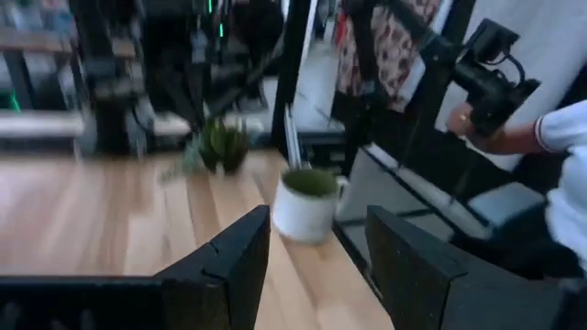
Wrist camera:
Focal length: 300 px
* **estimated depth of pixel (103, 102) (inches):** 21.4
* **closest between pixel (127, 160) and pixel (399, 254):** pixel (399, 254)
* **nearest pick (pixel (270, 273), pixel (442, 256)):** pixel (442, 256)
